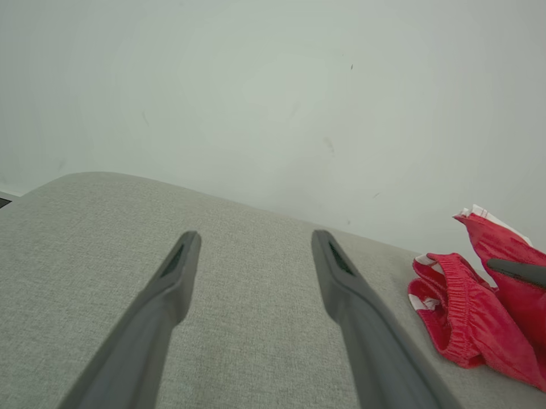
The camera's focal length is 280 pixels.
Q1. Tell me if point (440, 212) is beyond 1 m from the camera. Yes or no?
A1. no

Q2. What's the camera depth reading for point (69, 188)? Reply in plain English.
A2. It's roughly 0.341 m from the lens.

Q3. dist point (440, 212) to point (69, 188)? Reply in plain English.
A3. It comes to 0.748 m.

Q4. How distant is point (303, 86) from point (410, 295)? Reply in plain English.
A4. Just about 0.428 m.

